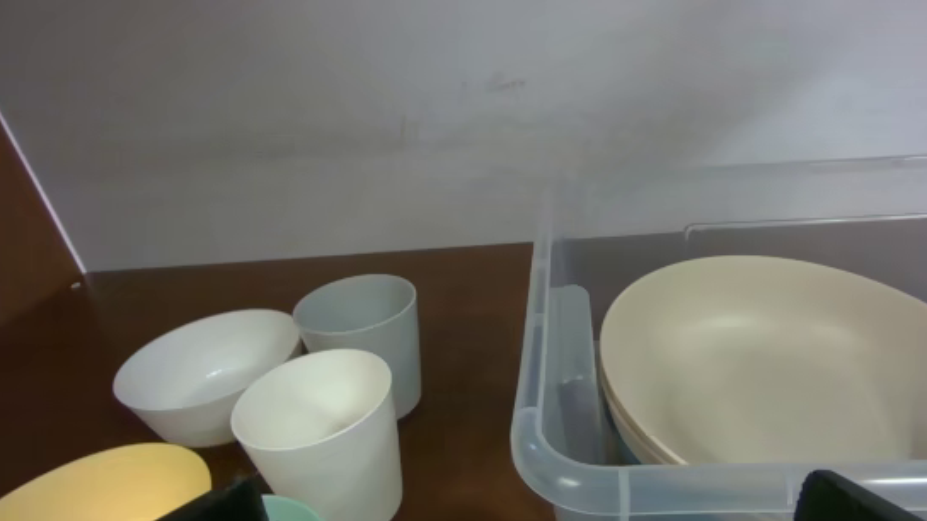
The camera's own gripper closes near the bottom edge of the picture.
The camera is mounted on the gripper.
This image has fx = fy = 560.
Prompt: How far ahead along the tool axis is the white bowl located at (186, 375) from the TCP (millimeters)?
Response: 273 millimeters

Prompt: The white bowl located at (186, 375), left or right of the fingertips, and how much (millimeters)?
Response: left by 263 millimeters

